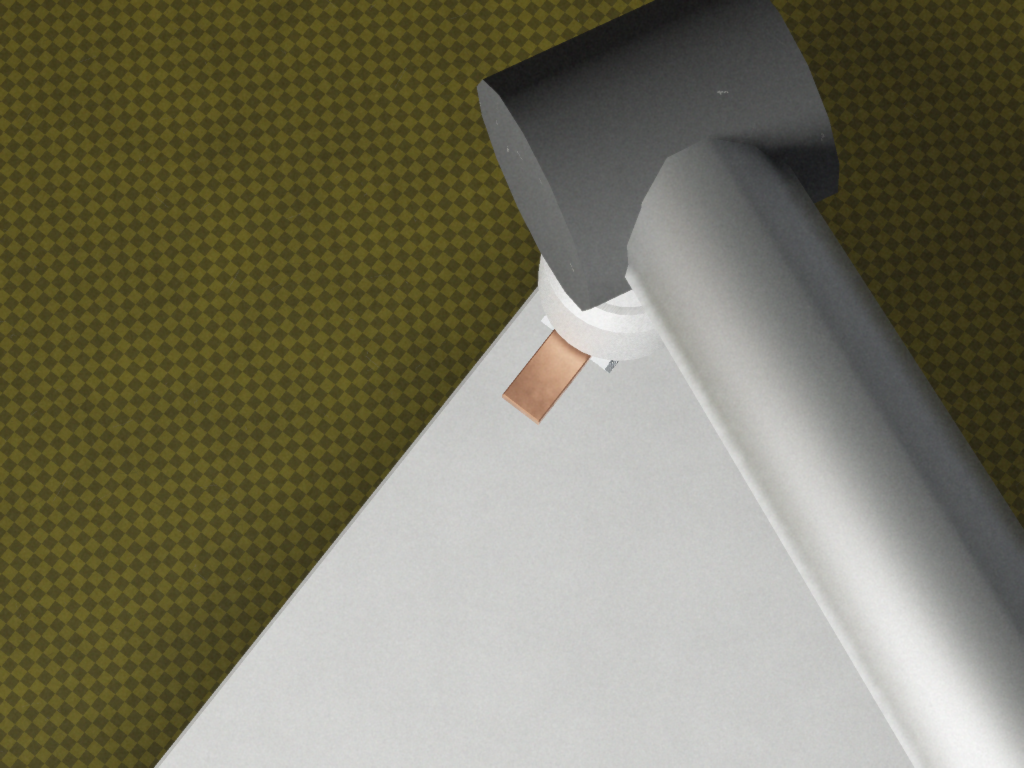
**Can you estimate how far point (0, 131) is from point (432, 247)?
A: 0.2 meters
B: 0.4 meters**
B: 0.4 meters

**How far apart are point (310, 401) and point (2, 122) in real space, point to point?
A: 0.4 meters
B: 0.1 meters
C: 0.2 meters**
A: 0.4 meters

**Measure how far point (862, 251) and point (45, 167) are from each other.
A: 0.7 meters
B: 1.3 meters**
A: 0.7 meters

